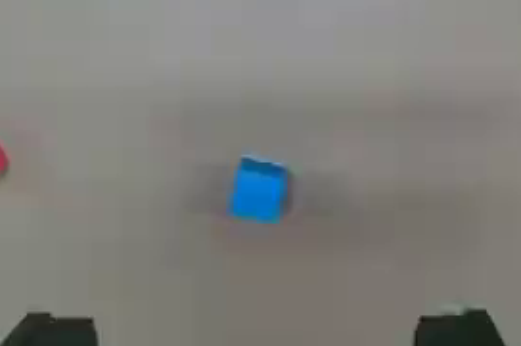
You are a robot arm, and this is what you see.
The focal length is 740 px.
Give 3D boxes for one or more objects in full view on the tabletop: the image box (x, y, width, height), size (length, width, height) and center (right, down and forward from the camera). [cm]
blue cube: [228, 157, 61, 65]; [3.9, 3.9, 3.4]; [0.0, 1.1, 56.4] cm

